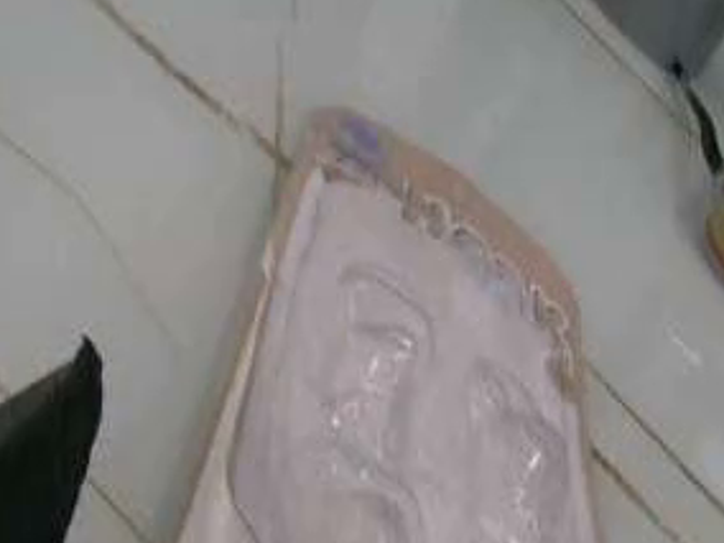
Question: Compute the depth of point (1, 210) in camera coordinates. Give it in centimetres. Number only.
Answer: 18.6

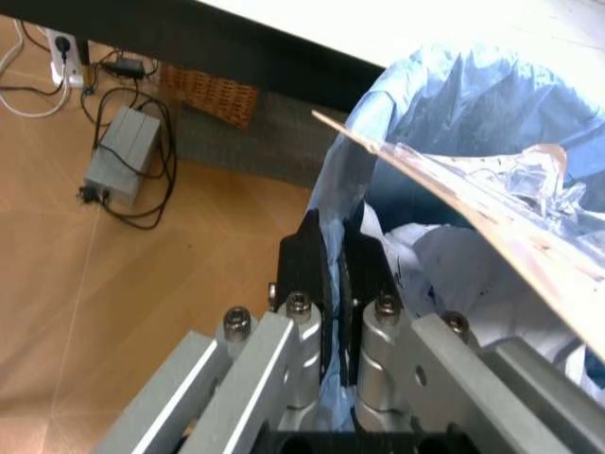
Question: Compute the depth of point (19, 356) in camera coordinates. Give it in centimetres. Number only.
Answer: 68.5

